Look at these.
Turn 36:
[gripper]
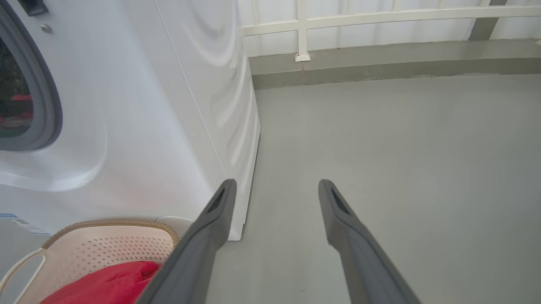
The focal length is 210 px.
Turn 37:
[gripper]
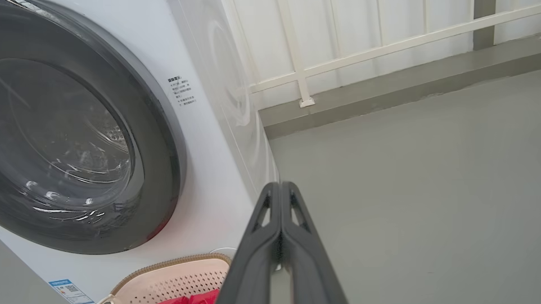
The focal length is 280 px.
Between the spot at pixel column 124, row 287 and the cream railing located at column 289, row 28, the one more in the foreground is the spot at pixel column 124, row 287.
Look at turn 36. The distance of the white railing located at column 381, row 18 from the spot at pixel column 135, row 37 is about 0.932 m.
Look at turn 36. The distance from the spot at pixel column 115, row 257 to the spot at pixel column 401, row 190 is 0.639 m.
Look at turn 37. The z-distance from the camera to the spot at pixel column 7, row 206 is 0.508 m.
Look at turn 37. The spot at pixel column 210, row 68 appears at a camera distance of 0.472 m.
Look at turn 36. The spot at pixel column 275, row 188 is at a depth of 0.532 m.
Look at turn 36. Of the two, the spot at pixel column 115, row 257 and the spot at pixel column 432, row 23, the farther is the spot at pixel column 432, row 23.
